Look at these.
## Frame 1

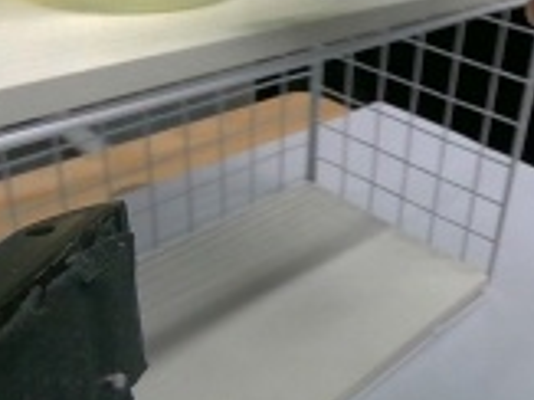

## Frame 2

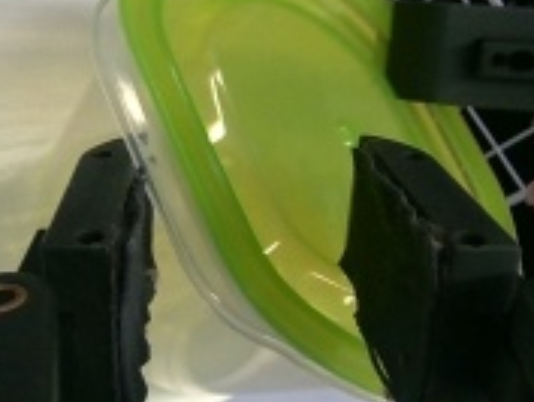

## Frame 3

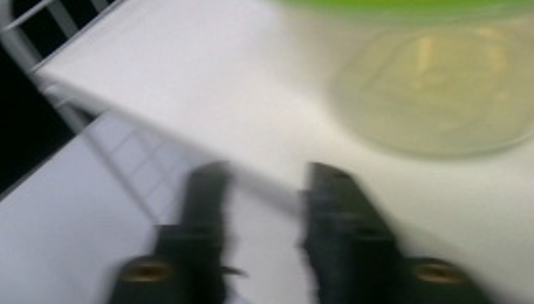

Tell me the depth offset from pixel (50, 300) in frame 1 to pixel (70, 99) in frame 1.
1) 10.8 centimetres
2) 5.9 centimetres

1) 10.8 centimetres

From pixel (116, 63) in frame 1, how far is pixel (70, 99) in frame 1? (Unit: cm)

1.5 centimetres

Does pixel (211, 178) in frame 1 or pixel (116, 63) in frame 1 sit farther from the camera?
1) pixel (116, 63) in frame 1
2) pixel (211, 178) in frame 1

2) pixel (211, 178) in frame 1

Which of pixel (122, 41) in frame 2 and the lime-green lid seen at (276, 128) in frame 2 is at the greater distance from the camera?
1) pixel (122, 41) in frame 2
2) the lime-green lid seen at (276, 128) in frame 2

2) the lime-green lid seen at (276, 128) in frame 2

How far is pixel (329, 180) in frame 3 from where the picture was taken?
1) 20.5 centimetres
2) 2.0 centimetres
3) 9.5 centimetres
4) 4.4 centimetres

3) 9.5 centimetres

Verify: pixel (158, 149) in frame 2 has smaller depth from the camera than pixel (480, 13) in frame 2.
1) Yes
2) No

1) Yes

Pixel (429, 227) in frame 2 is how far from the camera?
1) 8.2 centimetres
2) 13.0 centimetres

1) 8.2 centimetres

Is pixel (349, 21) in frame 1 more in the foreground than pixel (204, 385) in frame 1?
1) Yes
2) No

1) Yes

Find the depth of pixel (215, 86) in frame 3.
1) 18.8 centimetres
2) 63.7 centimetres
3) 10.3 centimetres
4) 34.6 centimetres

1) 18.8 centimetres

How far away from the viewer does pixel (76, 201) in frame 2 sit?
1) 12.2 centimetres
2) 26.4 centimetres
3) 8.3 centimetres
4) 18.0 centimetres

3) 8.3 centimetres

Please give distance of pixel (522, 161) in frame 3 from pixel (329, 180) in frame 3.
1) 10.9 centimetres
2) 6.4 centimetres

2) 6.4 centimetres

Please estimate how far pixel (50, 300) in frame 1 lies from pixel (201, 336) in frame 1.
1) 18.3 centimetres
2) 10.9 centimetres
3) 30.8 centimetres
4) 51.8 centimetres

3) 30.8 centimetres

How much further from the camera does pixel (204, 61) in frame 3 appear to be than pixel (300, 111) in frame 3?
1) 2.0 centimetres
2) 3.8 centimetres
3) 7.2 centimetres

2) 3.8 centimetres

